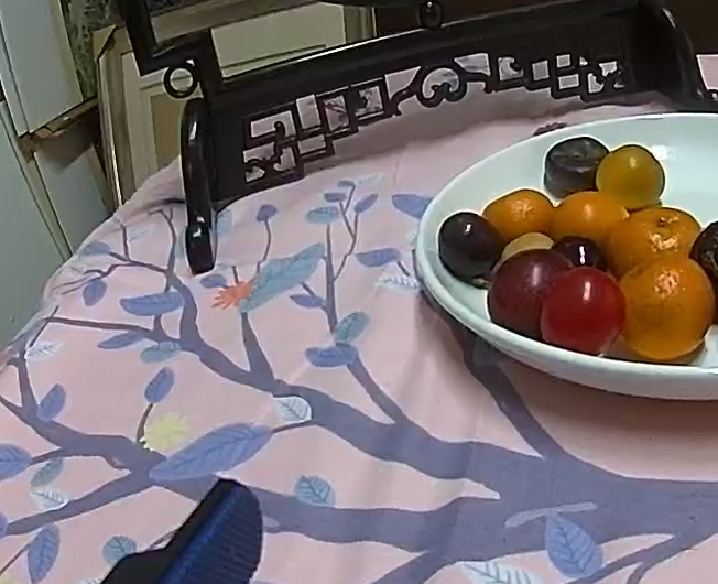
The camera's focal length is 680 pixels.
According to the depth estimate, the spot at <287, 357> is 32.1 centimeters from the camera.
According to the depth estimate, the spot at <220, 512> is 10.6 centimeters from the camera.
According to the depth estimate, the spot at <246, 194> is 49.2 centimeters from the camera.
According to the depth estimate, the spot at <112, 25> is 131.2 centimeters from the camera.
